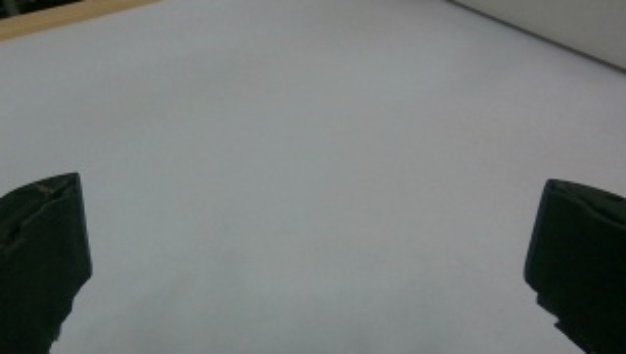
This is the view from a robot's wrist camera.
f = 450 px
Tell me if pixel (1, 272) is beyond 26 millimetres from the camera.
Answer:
Yes.
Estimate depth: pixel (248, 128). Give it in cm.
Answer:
Looks like 26.7 centimetres.
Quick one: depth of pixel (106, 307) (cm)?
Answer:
Somewhere near 17.1 centimetres.
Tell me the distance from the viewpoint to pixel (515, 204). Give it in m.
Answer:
I'd estimate 0.237 metres.
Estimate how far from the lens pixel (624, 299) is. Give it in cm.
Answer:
Roughly 7.5 centimetres from the viewpoint.
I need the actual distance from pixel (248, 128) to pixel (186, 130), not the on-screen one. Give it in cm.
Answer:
It comes to 3.7 centimetres.
